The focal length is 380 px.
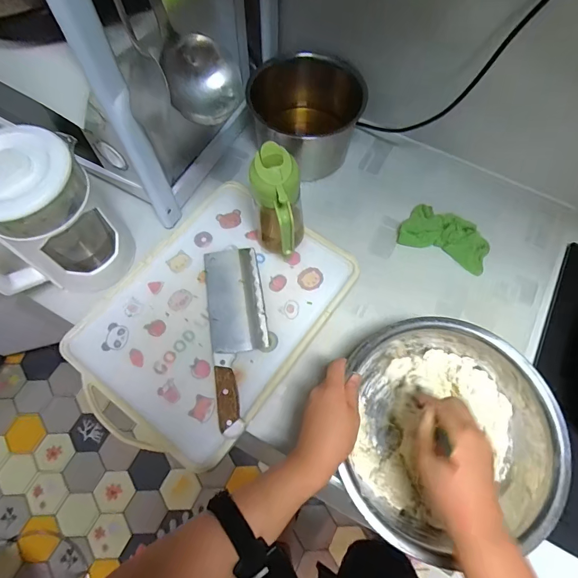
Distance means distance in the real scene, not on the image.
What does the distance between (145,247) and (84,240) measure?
0.124 meters

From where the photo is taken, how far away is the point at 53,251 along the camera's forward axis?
1.633ft

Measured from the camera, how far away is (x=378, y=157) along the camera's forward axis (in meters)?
0.719

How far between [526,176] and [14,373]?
5.007 feet

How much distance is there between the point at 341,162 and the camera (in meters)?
0.704

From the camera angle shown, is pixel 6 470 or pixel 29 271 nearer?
pixel 29 271

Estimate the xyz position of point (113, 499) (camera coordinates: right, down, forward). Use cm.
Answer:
(-51.1, 61.3, 111.9)

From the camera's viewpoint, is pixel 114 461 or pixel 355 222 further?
pixel 114 461

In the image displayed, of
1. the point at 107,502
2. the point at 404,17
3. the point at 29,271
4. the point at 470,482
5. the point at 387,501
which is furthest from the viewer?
the point at 107,502

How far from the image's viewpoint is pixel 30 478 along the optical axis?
3.743ft

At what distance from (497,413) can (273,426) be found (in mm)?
302

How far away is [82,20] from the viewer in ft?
1.160

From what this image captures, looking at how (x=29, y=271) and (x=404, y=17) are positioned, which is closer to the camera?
(x=29, y=271)

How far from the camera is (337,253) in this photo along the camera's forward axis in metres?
0.612

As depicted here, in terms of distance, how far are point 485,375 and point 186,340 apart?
16.58 inches

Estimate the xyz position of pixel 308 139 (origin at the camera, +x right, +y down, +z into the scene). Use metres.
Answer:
(0.033, -0.252, 0.649)

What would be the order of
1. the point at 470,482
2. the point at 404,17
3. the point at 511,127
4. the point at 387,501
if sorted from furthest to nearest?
1. the point at 511,127
2. the point at 404,17
3. the point at 387,501
4. the point at 470,482

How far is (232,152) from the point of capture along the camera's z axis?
0.709 m

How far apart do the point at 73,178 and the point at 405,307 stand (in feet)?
1.610

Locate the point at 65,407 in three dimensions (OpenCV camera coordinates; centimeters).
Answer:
(-70.3, 37.3, 120.7)

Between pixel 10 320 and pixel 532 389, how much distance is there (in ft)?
4.368

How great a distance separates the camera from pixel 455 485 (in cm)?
33.1

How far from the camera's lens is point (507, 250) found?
0.645 meters
